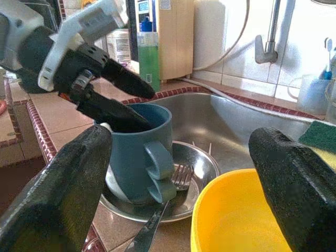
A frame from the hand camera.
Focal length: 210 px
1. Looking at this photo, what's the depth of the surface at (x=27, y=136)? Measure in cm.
Roughly 60.7 centimetres
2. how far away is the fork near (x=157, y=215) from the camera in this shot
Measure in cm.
Roughly 18.4 centimetres
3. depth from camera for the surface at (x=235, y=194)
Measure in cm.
Roughly 16.5 centimetres
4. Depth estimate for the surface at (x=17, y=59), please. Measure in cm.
Roughly 19.5 centimetres
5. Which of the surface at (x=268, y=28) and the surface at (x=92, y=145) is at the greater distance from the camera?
The surface at (x=268, y=28)
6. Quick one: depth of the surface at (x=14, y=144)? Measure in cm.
Roughly 59.5 centimetres
